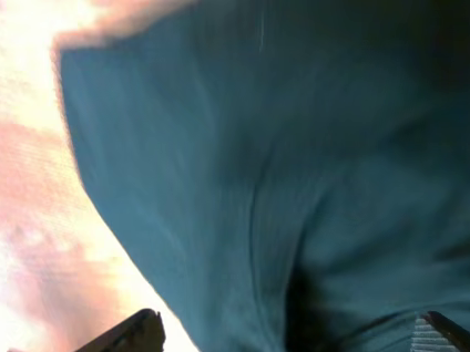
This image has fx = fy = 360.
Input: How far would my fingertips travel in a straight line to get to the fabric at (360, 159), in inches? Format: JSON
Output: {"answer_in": 3.5}
